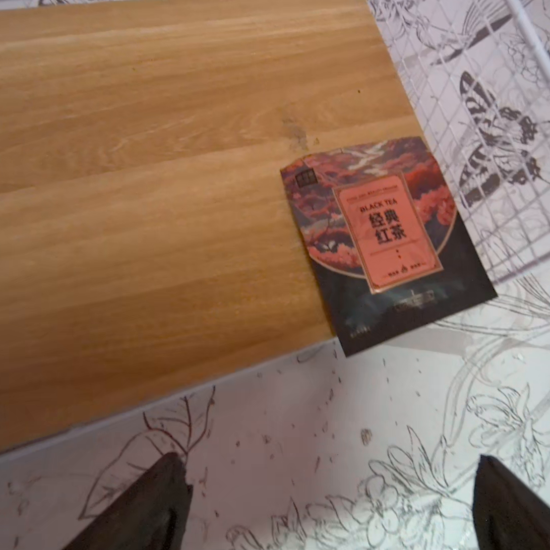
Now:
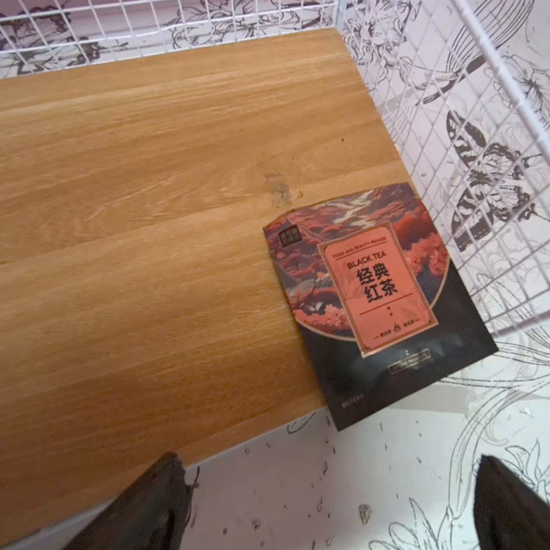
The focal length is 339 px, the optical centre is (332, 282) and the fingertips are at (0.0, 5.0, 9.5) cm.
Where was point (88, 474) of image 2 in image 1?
[115, 381]
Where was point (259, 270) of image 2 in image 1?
[276, 209]
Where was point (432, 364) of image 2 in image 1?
[435, 305]
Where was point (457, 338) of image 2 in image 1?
[460, 283]
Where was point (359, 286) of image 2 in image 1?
[370, 228]
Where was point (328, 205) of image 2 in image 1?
[343, 152]
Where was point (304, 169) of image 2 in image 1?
[321, 117]
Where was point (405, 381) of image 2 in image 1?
[409, 318]
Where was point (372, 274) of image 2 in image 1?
[383, 219]
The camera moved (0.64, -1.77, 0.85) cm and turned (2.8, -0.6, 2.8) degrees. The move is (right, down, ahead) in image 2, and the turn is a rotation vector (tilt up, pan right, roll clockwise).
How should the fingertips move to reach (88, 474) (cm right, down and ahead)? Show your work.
Same point in image 1: (115, 381)
Lens distortion: small, but non-square pixels can throw off triangulation
Depth by eye ≈ 11.9 cm
Right of the camera ≈ -8.5 cm
Down from the camera ≈ 6.3 cm
From the fingertips = (right, down, depth) - fingertips = (-8.5, 6.3, 11.9) - (0.0, 5.0, 9.5) = (-8.5, 1.3, 2.4) cm
Between the fingers? no
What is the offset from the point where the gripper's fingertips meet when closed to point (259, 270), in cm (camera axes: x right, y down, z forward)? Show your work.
Same point in image 1: (276, 209)
Lens distortion: small, but non-square pixels can throw off triangulation
Depth by eye ≈ 15.3 cm
Right of the camera = (x - centre x) * depth / focal length = (259 - 332) * 15.3 / 339 = -3.3 cm
Down from the camera = (y - centre y) * depth / focal length = (270 - 282) * 15.3 / 339 = -0.5 cm
From the fingertips = (right, down, depth) - fingertips = (-3.3, -0.5, 15.3) - (0.0, 5.0, 9.5) = (-3.3, -5.5, 5.8) cm
Between the fingers? no
